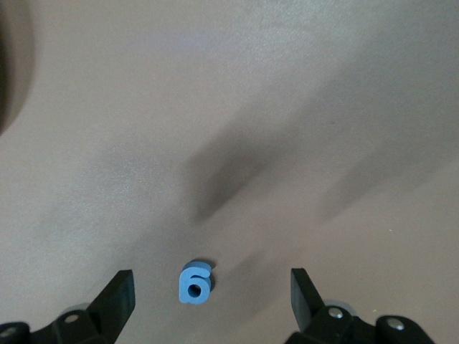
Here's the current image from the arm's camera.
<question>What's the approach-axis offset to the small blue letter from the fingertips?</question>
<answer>~45 millimeters</answer>
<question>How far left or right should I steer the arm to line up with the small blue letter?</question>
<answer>Left by 16 millimeters</answer>
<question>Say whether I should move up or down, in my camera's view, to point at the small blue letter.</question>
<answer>Down</answer>
